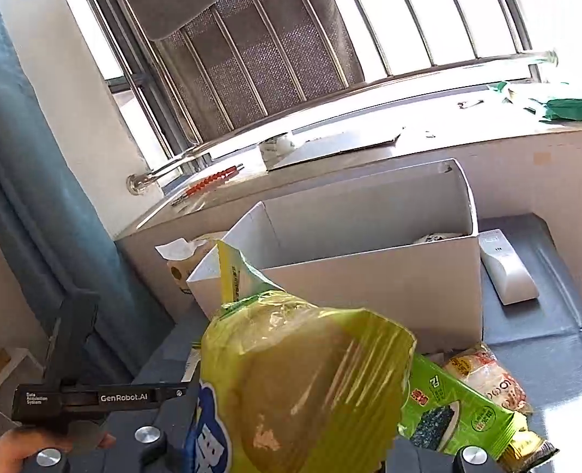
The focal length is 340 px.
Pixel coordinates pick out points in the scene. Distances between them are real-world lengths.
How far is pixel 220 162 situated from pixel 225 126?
19.5 centimetres

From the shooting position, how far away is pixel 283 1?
0.766 m

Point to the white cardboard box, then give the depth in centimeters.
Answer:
(351, 284), 27.7 centimeters

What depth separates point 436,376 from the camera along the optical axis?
0.696ft

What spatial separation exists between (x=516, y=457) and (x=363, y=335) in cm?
18.8

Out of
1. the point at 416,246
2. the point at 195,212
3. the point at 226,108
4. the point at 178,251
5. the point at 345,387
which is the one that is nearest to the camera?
the point at 345,387

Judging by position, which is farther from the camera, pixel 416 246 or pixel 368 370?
pixel 416 246

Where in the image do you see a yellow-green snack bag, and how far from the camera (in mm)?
[298,414], 63 mm

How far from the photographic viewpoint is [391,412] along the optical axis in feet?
0.208

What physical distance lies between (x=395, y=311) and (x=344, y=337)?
229mm

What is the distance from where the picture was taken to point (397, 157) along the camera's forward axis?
18.82 inches

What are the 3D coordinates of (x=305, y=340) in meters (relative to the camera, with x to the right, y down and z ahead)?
(0.003, 0.022, 0.069)

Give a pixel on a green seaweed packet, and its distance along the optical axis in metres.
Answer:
(454, 409), 0.186 metres

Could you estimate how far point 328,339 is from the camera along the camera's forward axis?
67 mm

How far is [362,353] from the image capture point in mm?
66

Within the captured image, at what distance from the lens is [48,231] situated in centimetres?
59.4

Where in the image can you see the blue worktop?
(559, 344)

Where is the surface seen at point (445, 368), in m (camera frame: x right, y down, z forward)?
(0.129, 0.102, 0.238)

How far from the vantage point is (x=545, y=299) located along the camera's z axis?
278 mm

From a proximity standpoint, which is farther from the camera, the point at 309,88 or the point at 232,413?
the point at 309,88

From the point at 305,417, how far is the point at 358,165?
47.6cm
